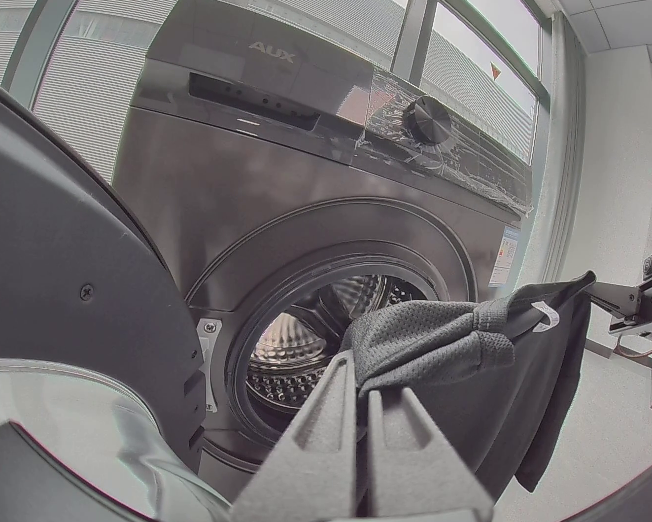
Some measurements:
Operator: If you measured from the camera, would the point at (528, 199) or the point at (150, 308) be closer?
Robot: point at (150, 308)
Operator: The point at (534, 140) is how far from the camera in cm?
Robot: 149.5
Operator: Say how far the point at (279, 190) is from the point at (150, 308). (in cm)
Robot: 14.7
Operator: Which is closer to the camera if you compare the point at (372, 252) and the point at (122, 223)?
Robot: point at (122, 223)
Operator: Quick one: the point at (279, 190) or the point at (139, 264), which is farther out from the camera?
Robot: point at (279, 190)
